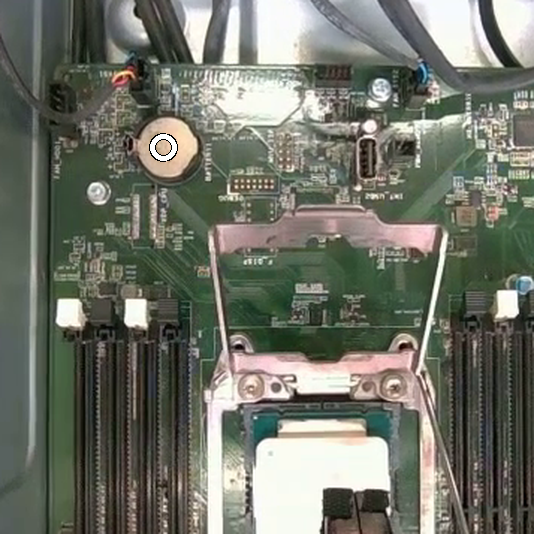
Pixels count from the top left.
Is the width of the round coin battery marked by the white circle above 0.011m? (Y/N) Y.
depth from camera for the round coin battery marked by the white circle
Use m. 0.193
